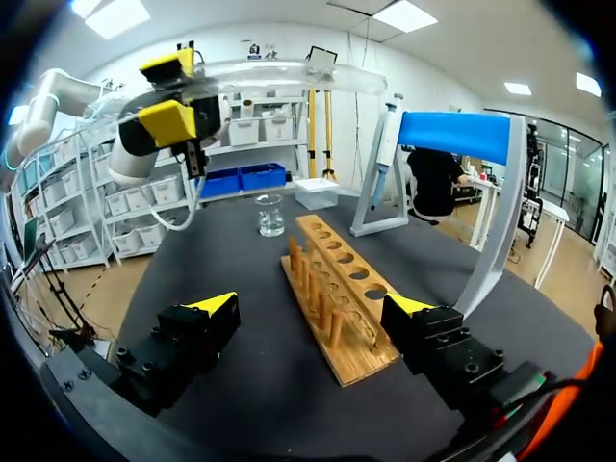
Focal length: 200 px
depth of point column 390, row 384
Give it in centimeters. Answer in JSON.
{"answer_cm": 14.6}
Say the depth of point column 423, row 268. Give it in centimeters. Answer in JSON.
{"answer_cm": 31.7}
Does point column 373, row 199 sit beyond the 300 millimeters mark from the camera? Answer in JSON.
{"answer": true}
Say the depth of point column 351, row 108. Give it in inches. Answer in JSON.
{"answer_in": 91.5}
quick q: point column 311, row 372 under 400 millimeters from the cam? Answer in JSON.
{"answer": true}
